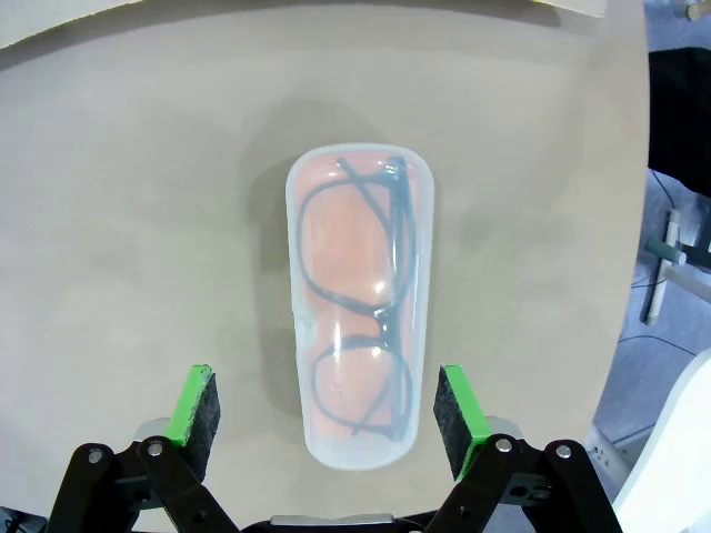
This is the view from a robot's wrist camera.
Between the counter at (133, 168) and the pink case at (358, 310), what's the distance? No need to be exact.
~128 millimetres

Checking: how far is the pink case at (358, 310) from my camera right now? No need to be exact.
~200 millimetres

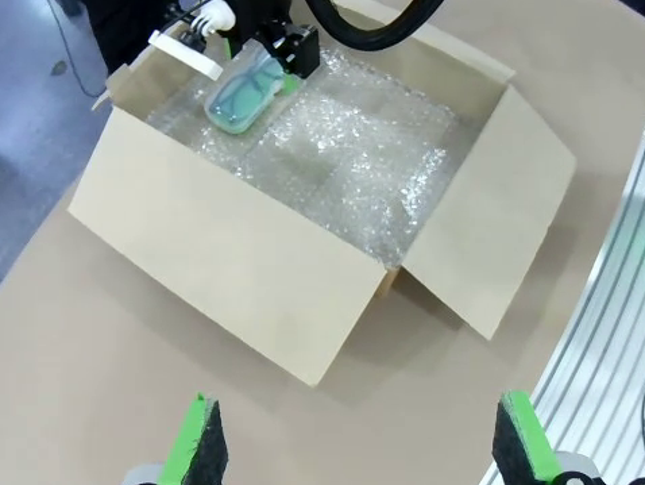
Between the mint case at (247, 88) and the spot at (7, 20), what's the distance? No need to be exact.
~2233 millimetres

Checking: how far is the spot at (215, 346) from my camera right now? No need to be exact.
~501 millimetres

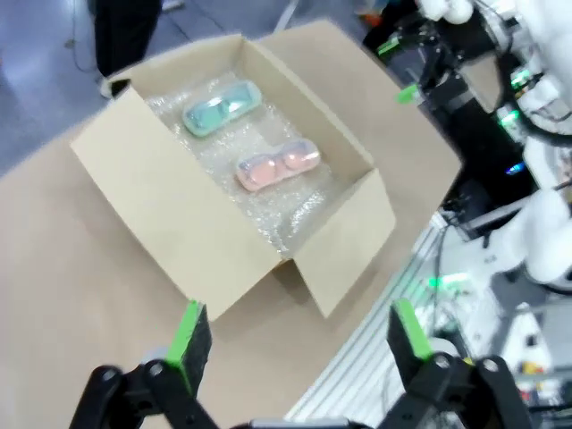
Between the spot at (18, 202) and the mint case at (221, 107), what's the distance? No need to be exact.
~388 millimetres

Checking: how far is the mint case at (221, 107) from my camera right now? No need to be exact.
~551 millimetres

